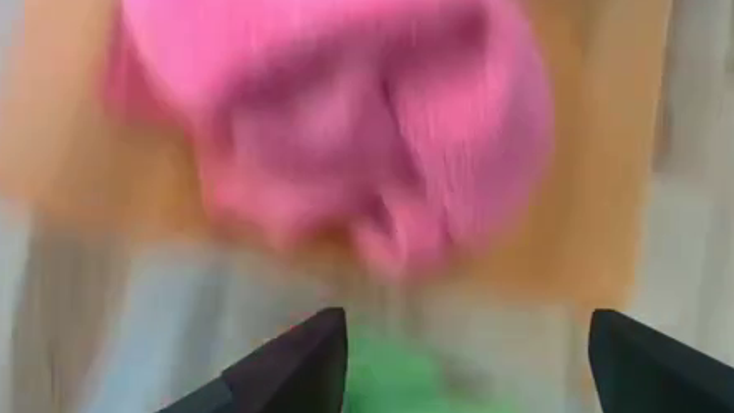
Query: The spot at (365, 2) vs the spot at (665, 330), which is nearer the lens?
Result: the spot at (365, 2)
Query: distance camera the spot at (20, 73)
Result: about 10.6 in
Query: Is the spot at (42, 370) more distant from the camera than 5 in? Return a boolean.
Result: true
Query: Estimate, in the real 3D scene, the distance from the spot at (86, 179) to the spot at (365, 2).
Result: about 6.6 in
